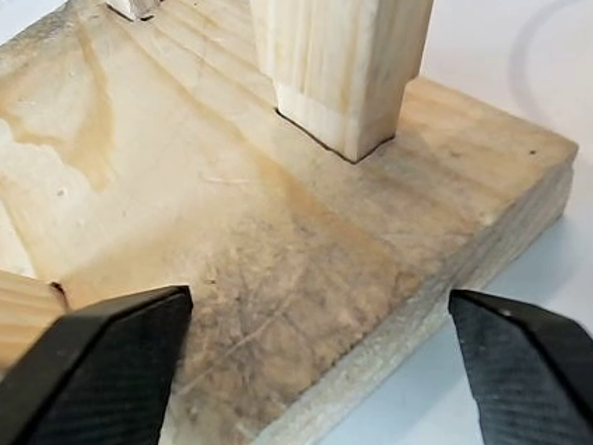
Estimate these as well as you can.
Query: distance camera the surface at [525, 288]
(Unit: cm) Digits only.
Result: 11.6
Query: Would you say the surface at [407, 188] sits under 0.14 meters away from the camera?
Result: yes
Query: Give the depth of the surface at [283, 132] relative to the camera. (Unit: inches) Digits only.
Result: 5.2
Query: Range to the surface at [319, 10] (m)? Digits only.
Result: 0.102
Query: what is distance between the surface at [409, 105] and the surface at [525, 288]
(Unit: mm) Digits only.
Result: 61
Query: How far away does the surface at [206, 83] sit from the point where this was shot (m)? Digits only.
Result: 0.162
